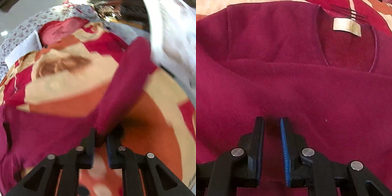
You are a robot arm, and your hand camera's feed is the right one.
Which has the larger distance to the camera, the surface at 317,163 or the surface at 209,87?
surface at 209,87
Which has the larger distance to the camera, the surface at 363,158 or the surface at 301,170?
surface at 363,158
Which has the larger distance to the camera, the surface at 250,26 or the surface at 222,101?
surface at 250,26
Guess how far the surface at 251,28 is from the lens. Report lengths in m.
0.163
What distance separates the surface at 301,170 from the surface at 209,87, in m?
0.098
Find the distance between the surface at 251,28 and the surface at 363,158. Report lengths in m.
0.190
